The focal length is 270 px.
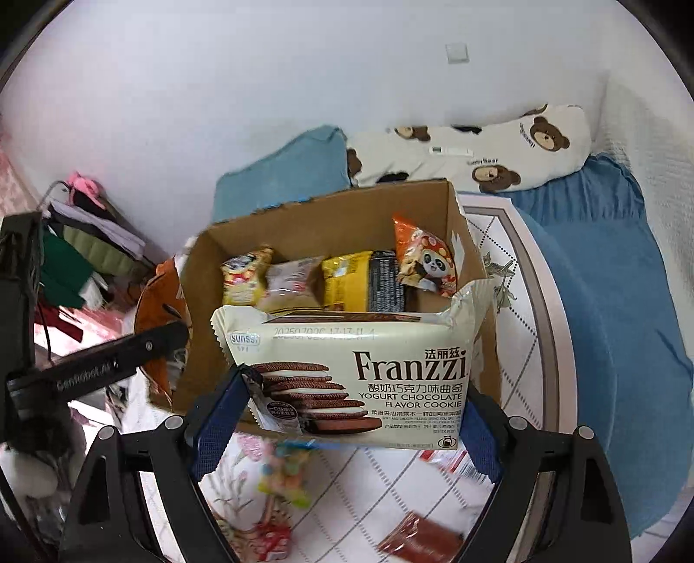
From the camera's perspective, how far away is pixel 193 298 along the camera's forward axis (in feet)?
1.093

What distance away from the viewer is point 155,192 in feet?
3.621

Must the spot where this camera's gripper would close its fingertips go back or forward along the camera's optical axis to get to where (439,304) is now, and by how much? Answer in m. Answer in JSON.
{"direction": "forward", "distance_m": 0.196}

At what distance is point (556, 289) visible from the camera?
0.278 metres

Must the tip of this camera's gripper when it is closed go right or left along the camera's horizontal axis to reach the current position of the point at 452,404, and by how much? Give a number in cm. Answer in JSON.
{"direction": "right", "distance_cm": 3.9}

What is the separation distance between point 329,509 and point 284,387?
27.7 cm

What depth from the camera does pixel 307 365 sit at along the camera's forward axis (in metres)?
0.096

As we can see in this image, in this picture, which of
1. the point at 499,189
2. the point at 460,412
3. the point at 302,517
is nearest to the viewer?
the point at 460,412

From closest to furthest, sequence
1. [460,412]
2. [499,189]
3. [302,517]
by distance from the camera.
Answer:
[460,412] < [302,517] < [499,189]

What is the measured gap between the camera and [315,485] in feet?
0.900

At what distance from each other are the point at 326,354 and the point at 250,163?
3.926 feet

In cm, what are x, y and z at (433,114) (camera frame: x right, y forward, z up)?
(34.4, 82.1, 68.8)

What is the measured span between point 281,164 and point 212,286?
30.07 inches

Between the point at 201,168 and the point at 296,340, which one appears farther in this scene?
the point at 201,168

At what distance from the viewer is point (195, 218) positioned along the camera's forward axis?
4.303 ft

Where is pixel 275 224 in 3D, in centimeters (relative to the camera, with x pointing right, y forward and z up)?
(-9.8, 36.5, 9.8)

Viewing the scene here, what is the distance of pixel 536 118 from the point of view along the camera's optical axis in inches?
27.91

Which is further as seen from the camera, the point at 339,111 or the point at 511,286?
the point at 339,111

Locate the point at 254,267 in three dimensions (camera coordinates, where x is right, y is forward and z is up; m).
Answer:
(-0.132, 0.380, 0.037)

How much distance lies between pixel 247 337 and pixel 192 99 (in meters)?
1.132

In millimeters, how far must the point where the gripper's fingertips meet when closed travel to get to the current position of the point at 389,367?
46

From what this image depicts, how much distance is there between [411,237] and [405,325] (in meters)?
0.254

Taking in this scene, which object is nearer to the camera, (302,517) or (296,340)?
(296,340)

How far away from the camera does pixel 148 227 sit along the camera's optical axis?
1316mm

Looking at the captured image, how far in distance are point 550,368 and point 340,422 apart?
10.95 inches

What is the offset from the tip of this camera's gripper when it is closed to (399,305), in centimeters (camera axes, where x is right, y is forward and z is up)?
(6.2, 17.4, 2.3)

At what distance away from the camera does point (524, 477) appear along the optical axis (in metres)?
0.048
